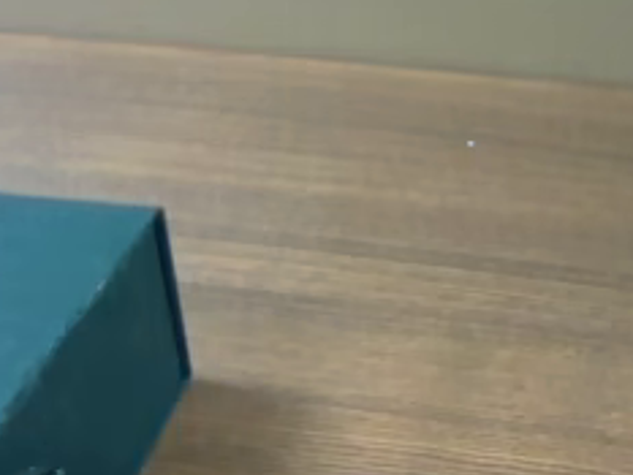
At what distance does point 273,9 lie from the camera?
0.635 m

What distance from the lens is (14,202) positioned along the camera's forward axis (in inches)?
13.36

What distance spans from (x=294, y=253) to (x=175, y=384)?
105 mm

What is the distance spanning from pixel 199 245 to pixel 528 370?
17.9cm

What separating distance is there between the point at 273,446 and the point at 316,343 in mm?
59

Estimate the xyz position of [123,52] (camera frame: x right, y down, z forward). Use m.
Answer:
(-0.131, -0.132, 0.662)

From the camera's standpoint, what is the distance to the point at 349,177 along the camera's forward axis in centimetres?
50.2

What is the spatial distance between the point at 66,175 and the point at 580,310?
291 millimetres

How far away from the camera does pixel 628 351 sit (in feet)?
1.204

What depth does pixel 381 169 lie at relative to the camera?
509 mm

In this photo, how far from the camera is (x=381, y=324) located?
396mm

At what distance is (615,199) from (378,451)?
8.52 inches

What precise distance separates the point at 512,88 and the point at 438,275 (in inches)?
8.60

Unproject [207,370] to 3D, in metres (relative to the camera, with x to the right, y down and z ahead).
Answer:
(-0.041, 0.054, 0.381)

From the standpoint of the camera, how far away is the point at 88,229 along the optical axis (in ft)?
1.061

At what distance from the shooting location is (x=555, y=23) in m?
0.581

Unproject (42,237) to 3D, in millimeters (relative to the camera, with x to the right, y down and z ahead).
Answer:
(-88, -1, 320)

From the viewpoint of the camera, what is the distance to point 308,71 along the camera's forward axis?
625 millimetres
